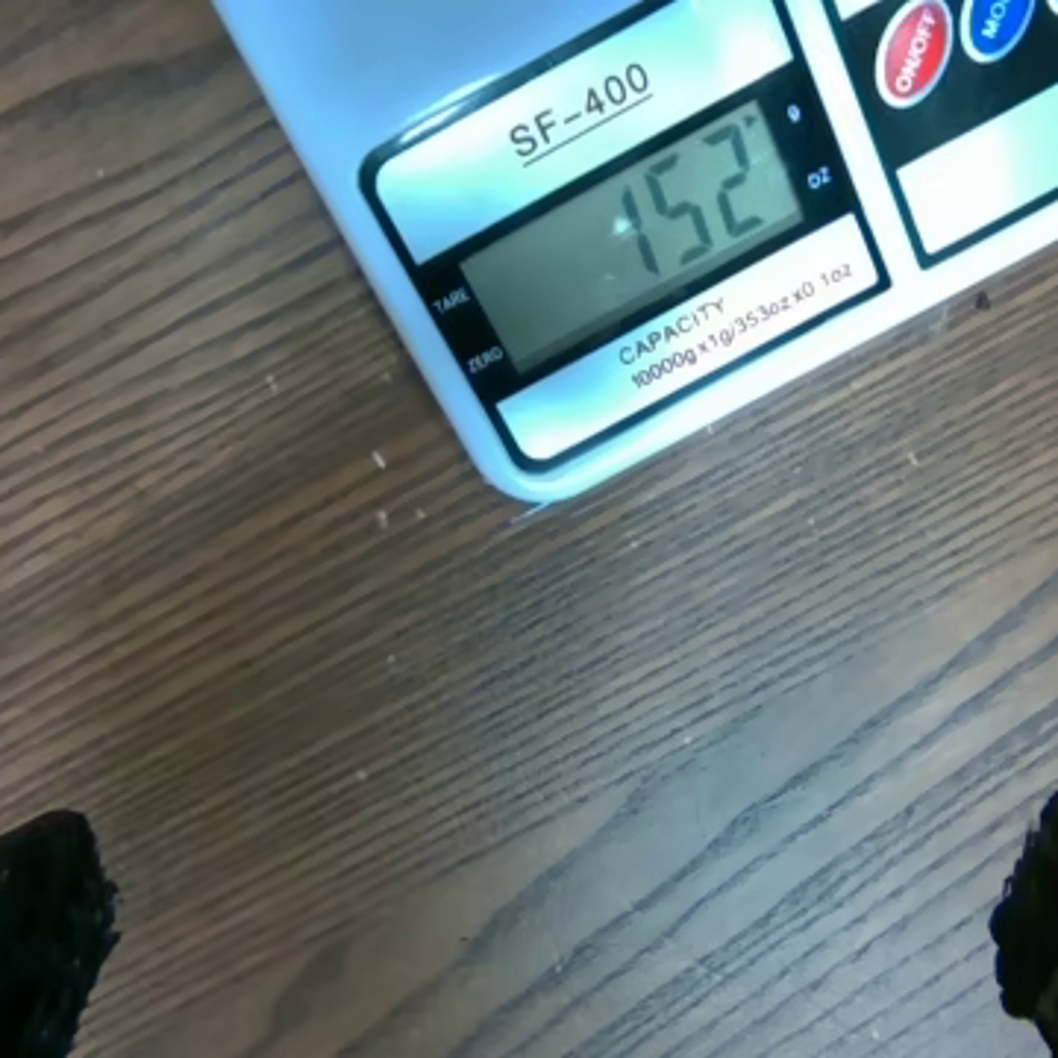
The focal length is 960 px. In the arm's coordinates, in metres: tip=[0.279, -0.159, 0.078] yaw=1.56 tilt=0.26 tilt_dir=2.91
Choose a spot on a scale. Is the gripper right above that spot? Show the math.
Scale: pixel (662, 192)
Going straight down, the gripper lands at: (544, 618)
Gap right in the picture ≈ 0.017 m
Gap up in the picture ≈ 0.074 m
Picture right, in the arm's axes = (cos(yaw), sin(yaw)) = (cos(1.56), sin(1.56)) = (0.011, 1.000)
Picture up, in the arm's axes = (-sin(yaw), cos(yaw)) = (-1.000, 0.011)
Move = gap right × picture right + gap up × picture up = 0.017 × (0.011, 1.000) + 0.074 × (-1.000, 0.011) = (-0.074, 0.018) m
Goal = tip + move = (0.279, -0.159) + (-0.074, 0.018) = (0.205, -0.141) m
Length of the move = √((-0.074)² + 0.018²) = 0.076 m
Lined up (within 0.02 m)? 0.076 ≥ 0.02, so no
